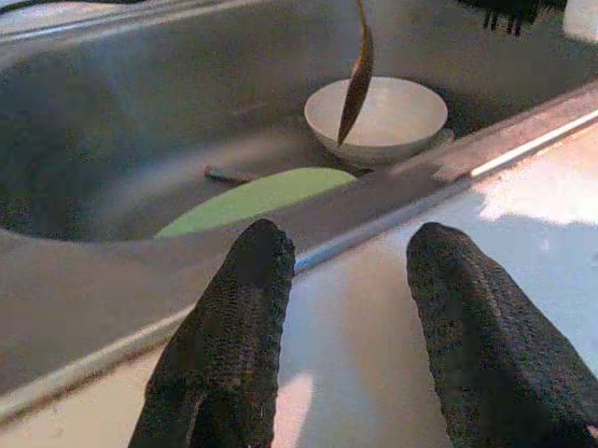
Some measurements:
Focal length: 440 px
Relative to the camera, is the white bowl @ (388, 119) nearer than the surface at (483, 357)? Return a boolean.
False
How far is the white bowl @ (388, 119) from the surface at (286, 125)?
12.7 cm
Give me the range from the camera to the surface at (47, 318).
12.1 cm
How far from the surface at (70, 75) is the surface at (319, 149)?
26.6 cm
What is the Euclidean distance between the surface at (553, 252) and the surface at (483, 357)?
8.4 cm
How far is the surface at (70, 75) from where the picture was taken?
39.3 cm
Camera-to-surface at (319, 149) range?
51.7 cm
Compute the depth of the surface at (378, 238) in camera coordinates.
13.7 cm
